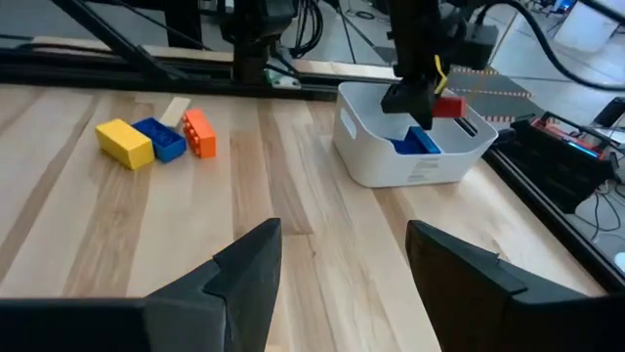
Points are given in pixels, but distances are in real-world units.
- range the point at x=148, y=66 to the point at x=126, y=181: 21.3 centimeters.
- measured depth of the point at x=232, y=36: 47.4 centimeters.
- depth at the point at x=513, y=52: 424.6 centimeters.
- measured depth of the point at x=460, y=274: 7.1 centimeters.
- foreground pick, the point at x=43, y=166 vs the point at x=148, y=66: The point at x=43, y=166.
